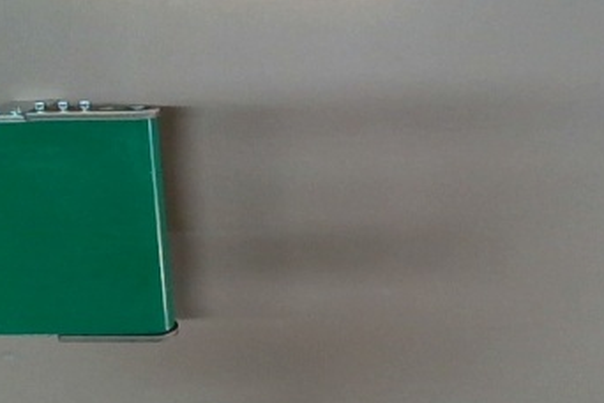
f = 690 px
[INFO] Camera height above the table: 486 mm
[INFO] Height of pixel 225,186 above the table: 0 mm
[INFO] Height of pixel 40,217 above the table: 67 mm
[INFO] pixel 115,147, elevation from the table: 65 mm
